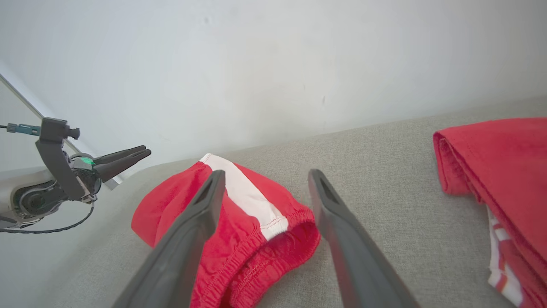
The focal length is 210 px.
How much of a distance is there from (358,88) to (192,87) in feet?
1.308

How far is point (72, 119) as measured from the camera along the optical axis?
79.8 cm

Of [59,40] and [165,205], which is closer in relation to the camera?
[165,205]

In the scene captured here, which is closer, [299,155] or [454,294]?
[454,294]

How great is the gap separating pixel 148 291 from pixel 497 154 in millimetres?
233

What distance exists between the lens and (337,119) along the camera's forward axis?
1.564 feet

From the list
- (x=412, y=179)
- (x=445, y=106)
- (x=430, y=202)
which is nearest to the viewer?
(x=430, y=202)

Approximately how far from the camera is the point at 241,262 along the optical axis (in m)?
0.158

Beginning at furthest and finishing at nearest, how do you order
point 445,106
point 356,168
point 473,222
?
point 445,106 > point 356,168 > point 473,222

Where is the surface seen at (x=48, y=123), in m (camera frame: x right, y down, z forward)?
(-0.285, -0.039, 0.254)

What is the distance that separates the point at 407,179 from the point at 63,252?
61.2cm

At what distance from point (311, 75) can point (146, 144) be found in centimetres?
64.6

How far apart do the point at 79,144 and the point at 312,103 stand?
1012mm

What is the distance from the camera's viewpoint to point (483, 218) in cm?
15.4

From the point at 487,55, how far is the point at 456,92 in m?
0.071

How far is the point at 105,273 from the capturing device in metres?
0.283

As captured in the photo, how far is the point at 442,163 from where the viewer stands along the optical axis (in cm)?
19.2

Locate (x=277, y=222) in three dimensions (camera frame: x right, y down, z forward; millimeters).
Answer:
(4, 56, 172)

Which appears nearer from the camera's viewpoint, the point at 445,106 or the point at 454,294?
the point at 454,294

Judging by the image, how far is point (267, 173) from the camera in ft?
1.028

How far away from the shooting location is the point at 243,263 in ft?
0.524

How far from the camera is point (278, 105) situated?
0.500 m

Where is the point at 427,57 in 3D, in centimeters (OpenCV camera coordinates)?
(26.7, -16.8, 35.0)
